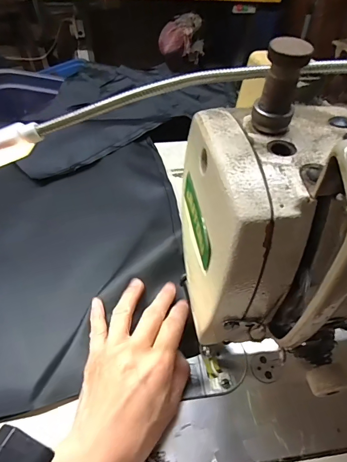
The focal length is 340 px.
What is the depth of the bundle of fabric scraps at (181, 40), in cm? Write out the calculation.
Edges: (193, 13), (194, 64)
Physical size ≈ 21.6 cm
Size in the image = √((194 - 193)² + (64 - 13)²) = 51 px
Distance = focal length × physical size / size in the image = 340 × 21.6 / 51 = 144.0 cm
